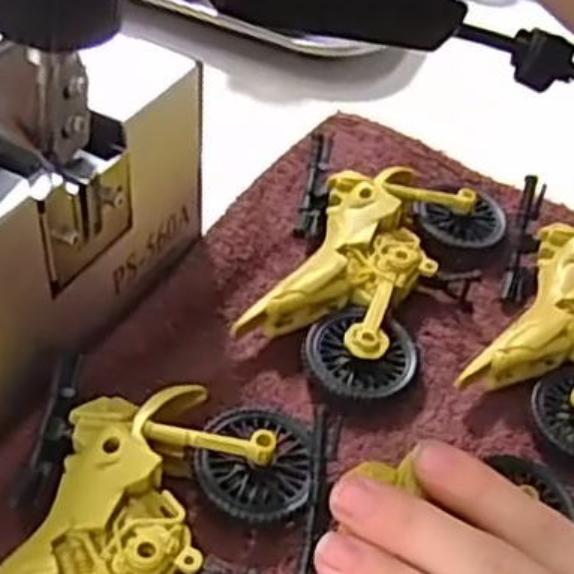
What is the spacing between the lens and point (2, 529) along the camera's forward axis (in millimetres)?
231

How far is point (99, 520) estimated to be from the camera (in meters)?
0.220

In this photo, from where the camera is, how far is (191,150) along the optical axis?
0.290m

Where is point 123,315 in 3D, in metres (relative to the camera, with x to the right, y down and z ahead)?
(-0.051, 0.010, 0.279)

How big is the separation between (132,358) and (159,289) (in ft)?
0.097

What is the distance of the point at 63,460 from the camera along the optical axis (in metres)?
0.240

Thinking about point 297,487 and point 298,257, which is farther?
point 298,257

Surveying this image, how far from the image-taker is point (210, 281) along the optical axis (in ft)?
0.995

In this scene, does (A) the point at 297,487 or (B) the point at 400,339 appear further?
(B) the point at 400,339

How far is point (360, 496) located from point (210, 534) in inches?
1.91

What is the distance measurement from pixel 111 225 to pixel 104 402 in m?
0.054

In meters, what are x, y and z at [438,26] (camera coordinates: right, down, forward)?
(0.043, -0.072, 0.250)

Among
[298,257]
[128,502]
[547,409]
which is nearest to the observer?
[128,502]

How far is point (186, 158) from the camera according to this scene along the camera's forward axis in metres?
0.290

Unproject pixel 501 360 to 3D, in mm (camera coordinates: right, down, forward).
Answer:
(70, 24, 279)

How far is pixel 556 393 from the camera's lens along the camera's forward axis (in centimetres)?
27.8

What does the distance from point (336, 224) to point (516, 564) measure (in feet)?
0.488

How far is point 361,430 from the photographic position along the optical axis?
0.890 feet

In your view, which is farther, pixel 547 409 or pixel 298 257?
pixel 298 257

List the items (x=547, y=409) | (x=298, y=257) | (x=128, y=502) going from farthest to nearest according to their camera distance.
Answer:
(x=298, y=257) → (x=547, y=409) → (x=128, y=502)

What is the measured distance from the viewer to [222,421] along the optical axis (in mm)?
255

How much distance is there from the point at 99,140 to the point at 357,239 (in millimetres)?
100

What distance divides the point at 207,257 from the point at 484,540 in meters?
0.146
